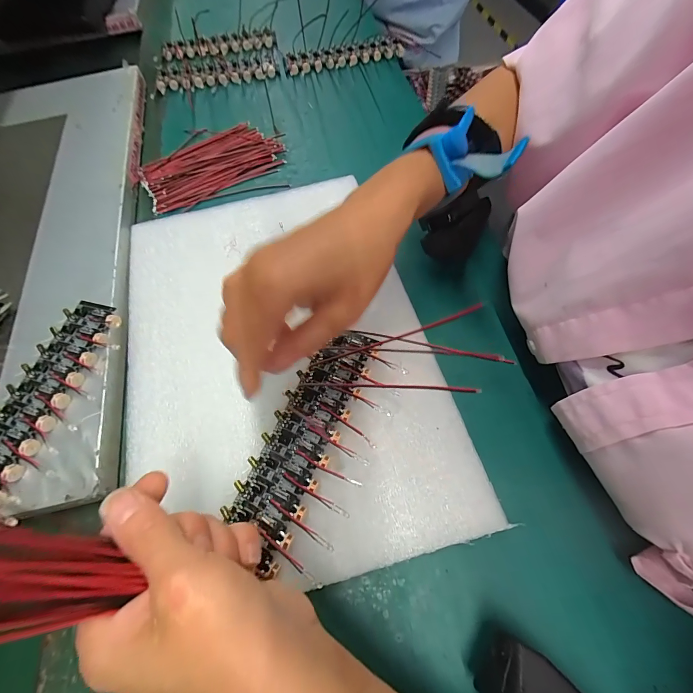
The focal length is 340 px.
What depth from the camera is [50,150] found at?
1.355 feet

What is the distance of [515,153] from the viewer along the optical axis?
17.5 cm

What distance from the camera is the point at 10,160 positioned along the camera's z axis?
0.405 m

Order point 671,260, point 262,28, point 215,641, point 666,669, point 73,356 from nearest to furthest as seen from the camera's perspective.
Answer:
point 215,641, point 671,260, point 666,669, point 73,356, point 262,28

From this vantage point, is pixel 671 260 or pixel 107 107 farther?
pixel 107 107

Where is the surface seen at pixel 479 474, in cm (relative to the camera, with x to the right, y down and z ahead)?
(8.0, 7.8, 21.4)

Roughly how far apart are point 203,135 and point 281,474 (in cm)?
39.0

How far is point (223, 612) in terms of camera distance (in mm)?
116

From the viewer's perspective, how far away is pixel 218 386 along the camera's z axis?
24.5 cm

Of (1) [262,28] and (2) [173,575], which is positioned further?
(1) [262,28]

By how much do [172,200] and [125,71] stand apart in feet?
0.818

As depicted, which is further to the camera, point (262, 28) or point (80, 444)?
point (262, 28)

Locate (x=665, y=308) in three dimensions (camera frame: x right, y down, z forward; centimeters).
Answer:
(14.8, -1.8, 16.5)

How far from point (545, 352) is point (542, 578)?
12.8 centimetres

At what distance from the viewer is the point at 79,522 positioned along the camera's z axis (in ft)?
0.712

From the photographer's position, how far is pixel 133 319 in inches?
10.56

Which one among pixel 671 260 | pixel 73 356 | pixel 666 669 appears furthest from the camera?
pixel 73 356

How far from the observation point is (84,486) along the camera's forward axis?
0.679 ft

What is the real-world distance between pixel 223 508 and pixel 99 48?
759 millimetres

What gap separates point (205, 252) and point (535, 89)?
0.883 ft

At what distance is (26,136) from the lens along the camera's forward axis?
1.303 ft

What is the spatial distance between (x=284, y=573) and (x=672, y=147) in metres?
0.278

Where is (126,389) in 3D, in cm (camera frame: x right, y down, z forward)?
(-16.0, 3.1, 24.4)
